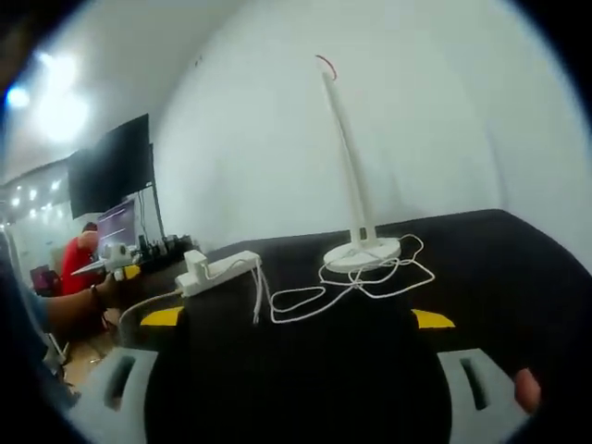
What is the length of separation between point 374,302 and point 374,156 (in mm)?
506

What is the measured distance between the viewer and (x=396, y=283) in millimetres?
214

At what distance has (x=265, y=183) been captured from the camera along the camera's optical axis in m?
0.875

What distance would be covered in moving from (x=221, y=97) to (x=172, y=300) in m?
1.153

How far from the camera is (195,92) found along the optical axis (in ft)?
3.773

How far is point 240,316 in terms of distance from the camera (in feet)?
0.746

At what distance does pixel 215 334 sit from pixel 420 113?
70.1 centimetres

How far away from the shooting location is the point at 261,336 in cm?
17.8

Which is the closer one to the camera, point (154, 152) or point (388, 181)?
point (388, 181)

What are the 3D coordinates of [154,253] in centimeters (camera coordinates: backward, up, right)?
(-124.4, -24.0, -114.4)

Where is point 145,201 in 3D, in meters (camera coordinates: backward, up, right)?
(-2.094, 0.312, -2.092)

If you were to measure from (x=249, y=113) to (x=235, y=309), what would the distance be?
2.987 feet

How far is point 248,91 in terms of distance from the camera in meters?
0.820

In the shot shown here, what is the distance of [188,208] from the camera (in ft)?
4.877

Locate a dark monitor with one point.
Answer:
(111, 176)

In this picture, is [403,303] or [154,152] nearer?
[403,303]

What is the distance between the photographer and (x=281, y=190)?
82.7cm

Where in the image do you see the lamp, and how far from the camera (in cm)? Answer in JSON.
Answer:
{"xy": [363, 254], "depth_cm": 31.5}

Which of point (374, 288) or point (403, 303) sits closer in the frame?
point (403, 303)
